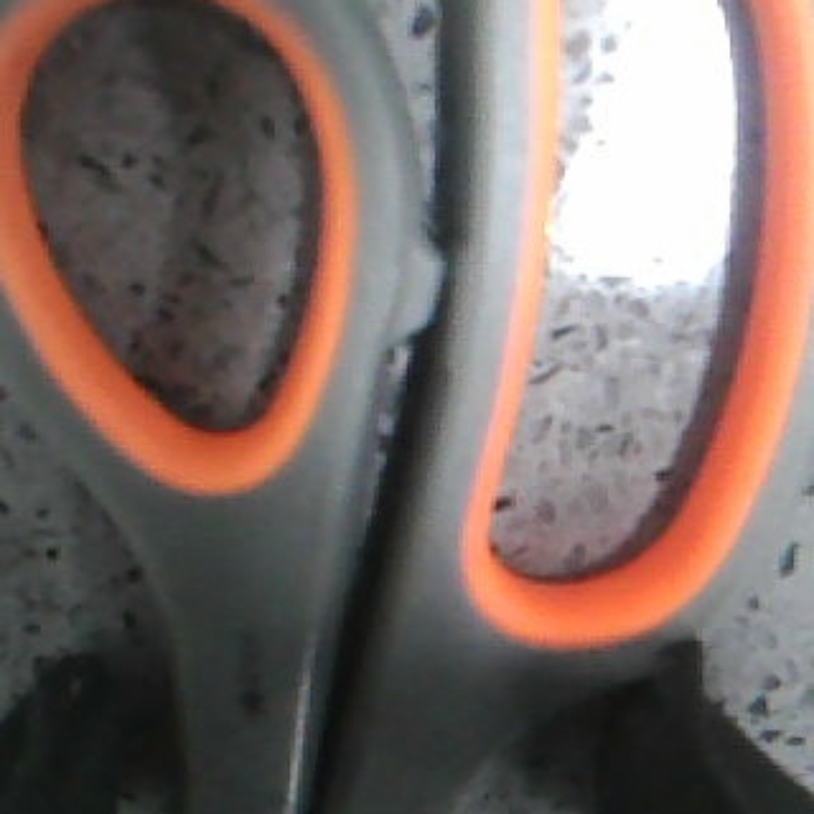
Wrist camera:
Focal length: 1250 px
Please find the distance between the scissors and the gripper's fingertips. 1.1 centimetres.
